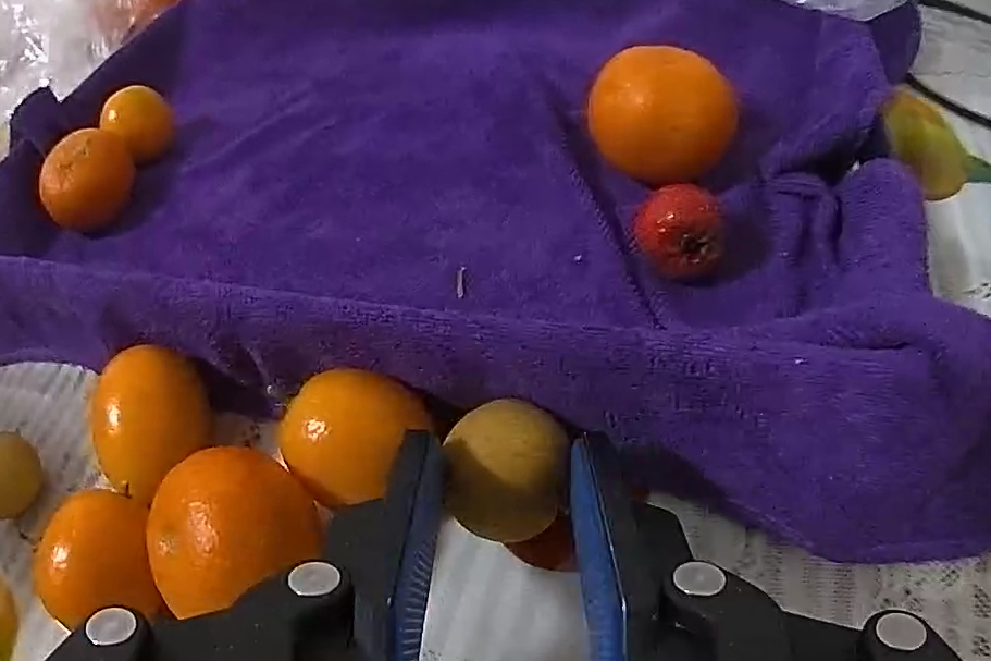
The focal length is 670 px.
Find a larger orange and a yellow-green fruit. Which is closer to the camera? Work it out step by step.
Larger orange: at (151, 416), depth: about 14.2 cm
Yellow-green fruit: at (507, 451), depth: about 12.0 cm
Depths: 12.0 < 14.2
Closer: yellow-green fruit
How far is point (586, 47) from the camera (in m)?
0.256
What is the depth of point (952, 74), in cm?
22.3
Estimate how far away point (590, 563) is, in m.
0.092
